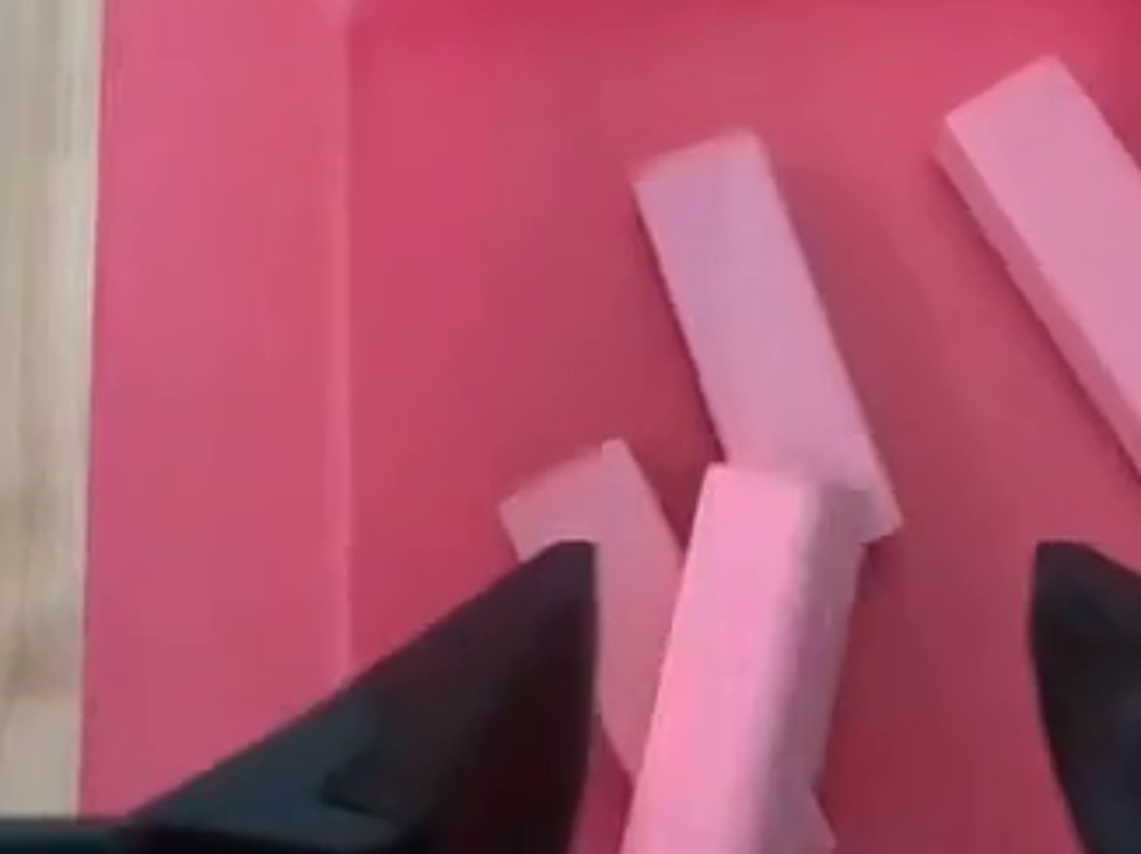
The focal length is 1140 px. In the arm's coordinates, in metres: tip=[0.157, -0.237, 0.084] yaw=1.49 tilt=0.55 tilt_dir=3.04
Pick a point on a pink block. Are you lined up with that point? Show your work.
Pink block: pixel (733, 726)
Spot straight below the gripper: (779, 611)
Error right in the image: about -0.008 m
Error up in the image: about -0.018 m
Image right, in the arm's axes = (cos(yaw), sin(yaw)) = (cos(1.49), sin(1.49)) = (0.081, 0.997)
Image up, in the arm's axes = (-sin(yaw), cos(yaw)) = (-0.997, 0.081)
Move = error right * image right + error up * image up = -0.008 * (0.081, 0.997) + (-0.018) * (-0.997, 0.081) = (0.017, -0.009) m
New position = tip + move = (0.157, -0.237) + (0.017, -0.009) = (0.174, -0.246) m
Length of the move = sqrt(0.017^2 + (-0.009)^2) = 0.019 m
Lined up (within 0.02 m)? 0.019 < 0.02, so yes
